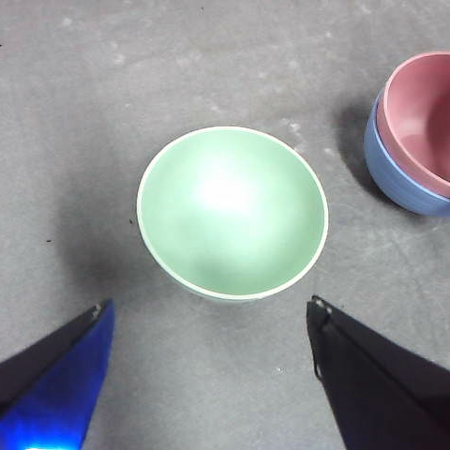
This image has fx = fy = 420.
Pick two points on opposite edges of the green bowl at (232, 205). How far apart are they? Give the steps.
Actual size ≈ 14.7 cm
Edges: (137, 213), (327, 213)
Size in the image = 327 − 137 = 190 px
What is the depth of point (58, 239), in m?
0.391
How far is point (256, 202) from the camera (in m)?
0.407
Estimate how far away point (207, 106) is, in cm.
47.2
